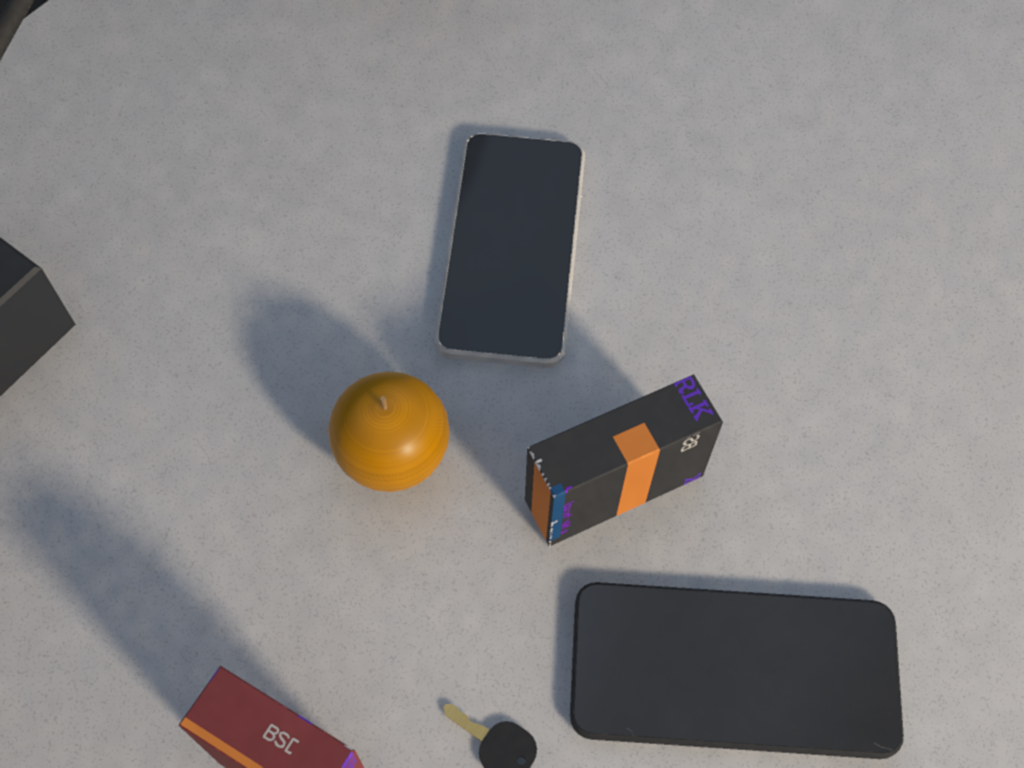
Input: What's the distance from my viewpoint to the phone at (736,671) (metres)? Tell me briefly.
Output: About 0.612 meters.
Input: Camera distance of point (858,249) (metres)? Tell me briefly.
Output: The depth is 0.726 meters.
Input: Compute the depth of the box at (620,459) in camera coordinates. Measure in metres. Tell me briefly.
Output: Close to 0.594 meters.
